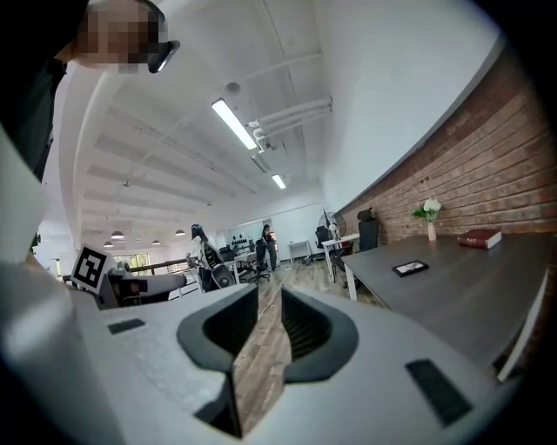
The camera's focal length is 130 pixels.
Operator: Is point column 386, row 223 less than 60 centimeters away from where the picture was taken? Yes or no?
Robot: no
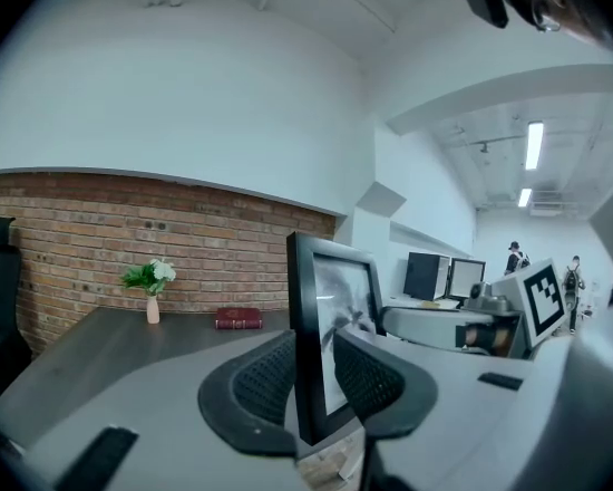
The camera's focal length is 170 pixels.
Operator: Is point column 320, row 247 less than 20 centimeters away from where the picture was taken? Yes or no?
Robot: yes
